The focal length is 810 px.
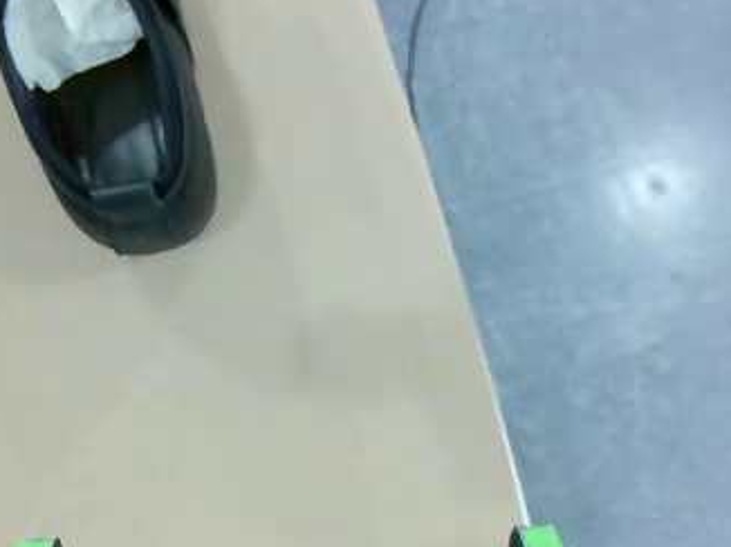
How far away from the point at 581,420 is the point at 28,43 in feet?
3.85

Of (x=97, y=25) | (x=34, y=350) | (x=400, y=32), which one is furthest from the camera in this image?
(x=400, y=32)

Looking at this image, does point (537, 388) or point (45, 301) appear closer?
point (45, 301)

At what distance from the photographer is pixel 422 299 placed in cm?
39.3

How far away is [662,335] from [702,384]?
0.12m

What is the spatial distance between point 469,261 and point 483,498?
0.92 meters

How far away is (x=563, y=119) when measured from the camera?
1.31m

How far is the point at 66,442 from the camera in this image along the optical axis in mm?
379

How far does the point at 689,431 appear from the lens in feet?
4.36

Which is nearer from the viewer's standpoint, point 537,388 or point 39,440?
point 39,440

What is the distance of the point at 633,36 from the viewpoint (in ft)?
4.33

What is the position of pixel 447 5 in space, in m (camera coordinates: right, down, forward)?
(0.141, -0.441, 1.298)

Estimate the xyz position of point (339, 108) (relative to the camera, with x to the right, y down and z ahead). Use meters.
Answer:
(-0.012, -0.079, 0.388)

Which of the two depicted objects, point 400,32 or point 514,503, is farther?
point 400,32

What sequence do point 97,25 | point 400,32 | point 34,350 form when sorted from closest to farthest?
point 97,25 → point 34,350 → point 400,32

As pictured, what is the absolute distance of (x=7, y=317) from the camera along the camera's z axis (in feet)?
1.23

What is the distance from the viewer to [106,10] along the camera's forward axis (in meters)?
0.32

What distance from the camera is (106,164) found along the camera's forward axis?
34.5 cm

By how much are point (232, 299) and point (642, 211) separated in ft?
3.55

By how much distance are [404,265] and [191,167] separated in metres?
0.12

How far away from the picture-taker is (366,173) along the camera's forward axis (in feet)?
1.28

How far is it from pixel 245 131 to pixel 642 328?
1086 mm

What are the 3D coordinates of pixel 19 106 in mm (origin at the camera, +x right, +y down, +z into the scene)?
(-139, -69, 306)
